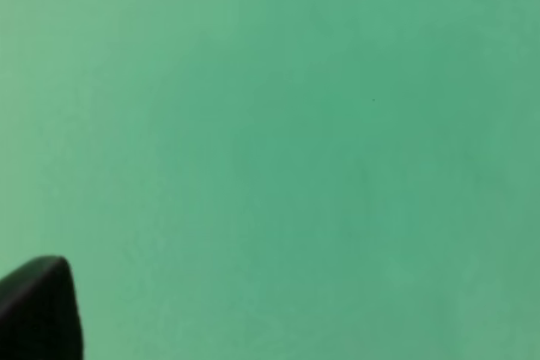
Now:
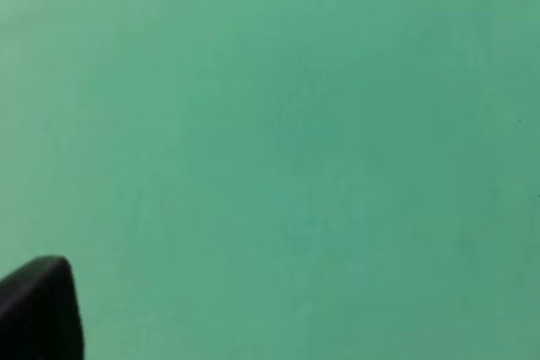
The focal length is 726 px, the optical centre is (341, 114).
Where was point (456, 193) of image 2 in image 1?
[325, 187]
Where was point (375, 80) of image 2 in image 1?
[221, 96]
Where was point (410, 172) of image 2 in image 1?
[275, 179]
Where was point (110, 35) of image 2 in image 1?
out of view
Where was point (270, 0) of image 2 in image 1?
[93, 40]
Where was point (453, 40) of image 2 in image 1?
[289, 38]
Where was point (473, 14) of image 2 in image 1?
[303, 8]
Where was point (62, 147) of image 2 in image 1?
out of view
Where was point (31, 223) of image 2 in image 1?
out of view
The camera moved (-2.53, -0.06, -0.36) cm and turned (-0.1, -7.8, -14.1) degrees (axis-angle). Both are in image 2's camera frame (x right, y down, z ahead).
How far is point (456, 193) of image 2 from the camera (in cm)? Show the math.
In image 1: (325, 187)
Lens distortion: small
With the camera's turn undone = (325, 187) rotated by (0.1, 7.8, 14.1) degrees = (406, 192)
Parallax in x = 406 − 456 = -50 px
Pixels from centre = 406 − 341 = 65 px
Depth = (focal length × move right − pixels from centre × move ahead) / parallax = (726 × (-2.53) − 65 × (-0.36)) / (-50) = (-1836.78 − (-23.4)) / (-50) = -1813.38 / (-50) = 36.3 cm
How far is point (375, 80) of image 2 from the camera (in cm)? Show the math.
In image 1: (221, 96)
Lens distortion: small
With the camera's turn undone = (221, 96) rotated by (0.1, 7.8, 14.1) degrees = (328, 79)
Parallax in x = 328 − 375 = -47 px
Pixels from centre = 328 − 341 = -13 px
Depth = (focal length × move right − pixels from centre × move ahead) / parallax = (726 × (-2.53) − (-13) × (-0.36)) / (-47) = (-1836.78 − 4.68) / (-47) = -1841.46 / (-47) = 39.2 cm
